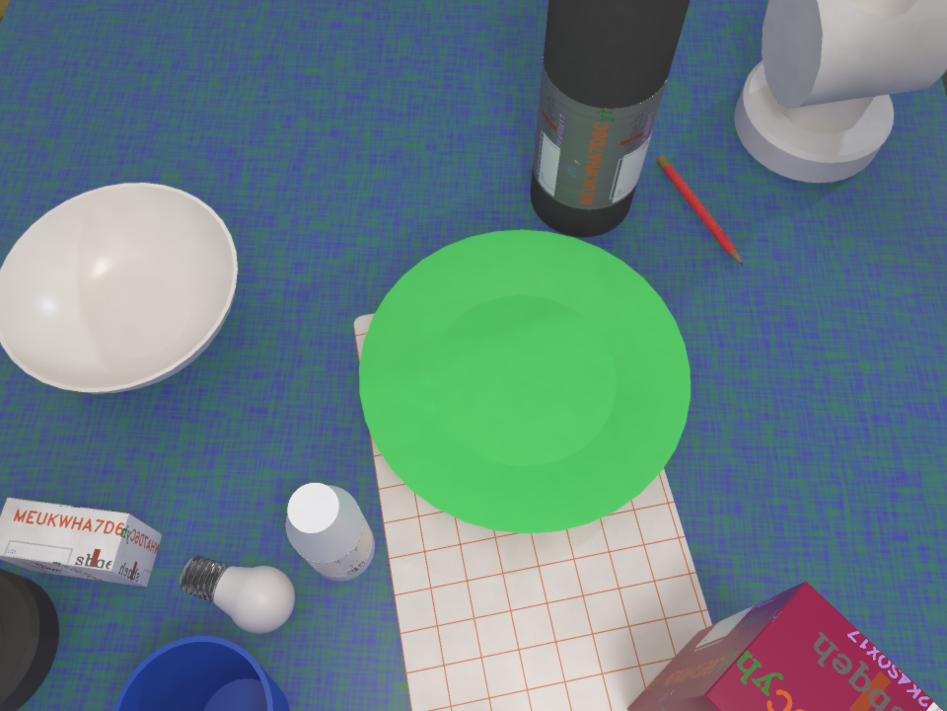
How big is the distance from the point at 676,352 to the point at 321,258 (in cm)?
29.9

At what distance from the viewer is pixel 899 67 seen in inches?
23.89

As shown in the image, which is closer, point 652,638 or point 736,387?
point 652,638

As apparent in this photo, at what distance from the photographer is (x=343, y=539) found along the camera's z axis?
0.491m

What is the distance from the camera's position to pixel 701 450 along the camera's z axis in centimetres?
60.2

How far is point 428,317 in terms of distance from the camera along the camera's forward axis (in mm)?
638

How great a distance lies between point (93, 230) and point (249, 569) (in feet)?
1.017

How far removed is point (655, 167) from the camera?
71.3 cm

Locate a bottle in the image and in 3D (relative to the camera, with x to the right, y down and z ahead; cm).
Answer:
(329, 531), at (-8.5, 10.4, 47.6)

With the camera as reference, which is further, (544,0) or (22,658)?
(544,0)

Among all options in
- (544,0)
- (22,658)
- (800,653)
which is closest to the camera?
(800,653)

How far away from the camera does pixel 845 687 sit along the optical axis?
0.347 meters

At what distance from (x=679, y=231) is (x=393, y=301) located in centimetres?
25.1

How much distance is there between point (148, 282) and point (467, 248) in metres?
0.262

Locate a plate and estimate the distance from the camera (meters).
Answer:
(525,381), 0.620 meters

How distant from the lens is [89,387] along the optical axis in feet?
1.911

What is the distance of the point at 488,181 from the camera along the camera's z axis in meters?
0.708

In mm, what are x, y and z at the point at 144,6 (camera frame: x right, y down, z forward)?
(-326, -346, 800)

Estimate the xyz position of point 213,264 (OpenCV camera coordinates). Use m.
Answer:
(-0.208, -0.073, 0.647)
